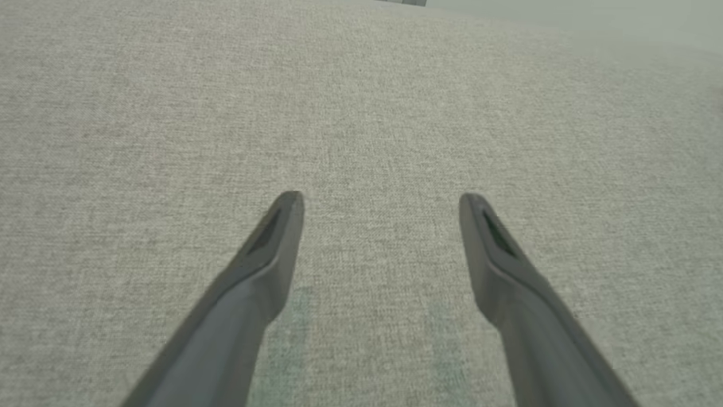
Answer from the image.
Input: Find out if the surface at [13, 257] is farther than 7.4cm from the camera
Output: Yes.
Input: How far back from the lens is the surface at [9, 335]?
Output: About 11.0cm.
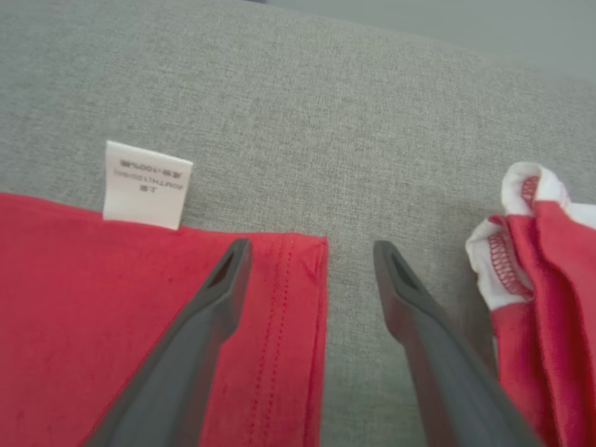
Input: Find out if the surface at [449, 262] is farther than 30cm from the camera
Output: No.
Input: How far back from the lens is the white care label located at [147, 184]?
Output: About 10.6cm.
